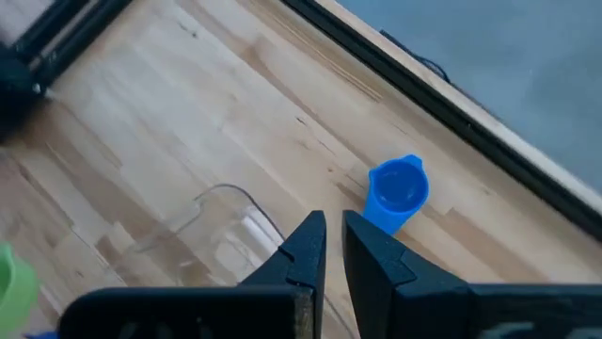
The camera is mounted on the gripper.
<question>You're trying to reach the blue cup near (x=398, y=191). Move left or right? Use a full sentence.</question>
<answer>To line up with the blue cup near (x=398, y=191), the gripper must shift right.</answer>
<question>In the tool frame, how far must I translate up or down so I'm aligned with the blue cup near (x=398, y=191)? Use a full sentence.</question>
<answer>The up/down move of the end effector in its own frame that lines it up with the blue cup near (x=398, y=191) is 8.7 centimetres down.</answer>
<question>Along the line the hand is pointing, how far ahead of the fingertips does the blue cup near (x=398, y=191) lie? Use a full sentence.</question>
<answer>The blue cup near (x=398, y=191) lies ahead of the gripper tips, along the gripper axis, by 21.7 centimetres.</answer>
